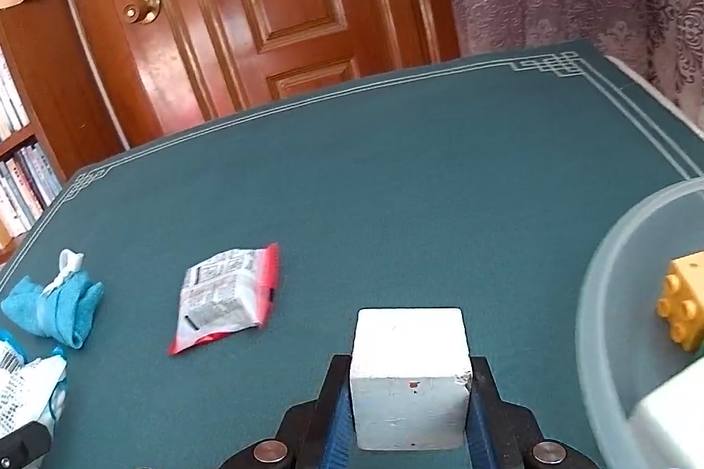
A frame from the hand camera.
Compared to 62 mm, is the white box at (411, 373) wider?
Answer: no
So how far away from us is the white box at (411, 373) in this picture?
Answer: 102 mm
